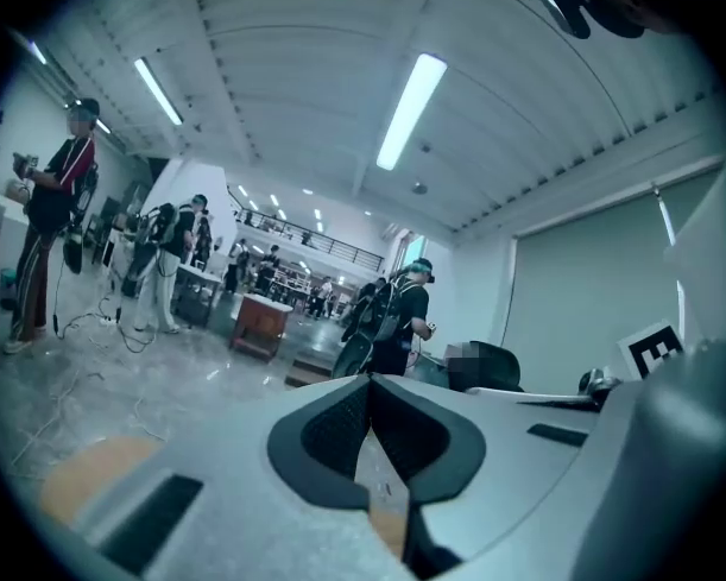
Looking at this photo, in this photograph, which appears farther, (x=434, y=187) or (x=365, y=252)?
(x=365, y=252)

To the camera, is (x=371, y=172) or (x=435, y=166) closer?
(x=435, y=166)

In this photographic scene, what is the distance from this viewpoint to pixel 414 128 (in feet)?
4.562

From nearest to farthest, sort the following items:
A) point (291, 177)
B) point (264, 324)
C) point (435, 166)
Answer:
point (435, 166) < point (264, 324) < point (291, 177)

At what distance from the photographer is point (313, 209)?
4734 mm

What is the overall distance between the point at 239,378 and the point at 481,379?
6.728ft

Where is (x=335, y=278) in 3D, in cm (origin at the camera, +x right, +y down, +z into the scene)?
(-77.9, -33.9, 508.1)

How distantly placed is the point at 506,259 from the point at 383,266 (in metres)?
3.477

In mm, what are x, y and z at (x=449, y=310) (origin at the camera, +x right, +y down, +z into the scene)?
(1366, 323, 2674)

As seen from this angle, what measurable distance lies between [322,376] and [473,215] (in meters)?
3.177

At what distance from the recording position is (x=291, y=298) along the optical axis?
14.798 ft

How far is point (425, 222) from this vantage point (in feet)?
9.493

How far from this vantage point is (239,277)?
4.342 metres

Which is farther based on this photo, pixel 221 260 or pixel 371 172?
pixel 221 260

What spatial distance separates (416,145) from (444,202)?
1043 mm

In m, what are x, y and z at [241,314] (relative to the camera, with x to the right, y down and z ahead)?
(-1.563, 0.314, 2.061)

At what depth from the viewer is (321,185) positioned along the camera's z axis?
2.607 metres

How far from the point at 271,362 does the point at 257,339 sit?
0.402 metres

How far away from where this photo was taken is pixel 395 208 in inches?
110.02

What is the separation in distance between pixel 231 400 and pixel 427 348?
8.928ft

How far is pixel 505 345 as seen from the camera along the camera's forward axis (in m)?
1.720

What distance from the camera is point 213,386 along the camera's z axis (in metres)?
1.228

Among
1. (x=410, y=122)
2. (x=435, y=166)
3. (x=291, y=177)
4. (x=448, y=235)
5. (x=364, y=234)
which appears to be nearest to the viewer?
(x=410, y=122)
